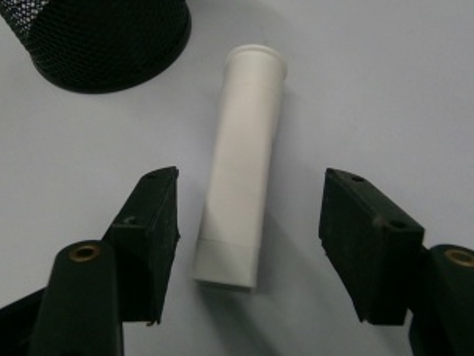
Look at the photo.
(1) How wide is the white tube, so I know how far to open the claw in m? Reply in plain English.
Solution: Maybe 0.018 m.
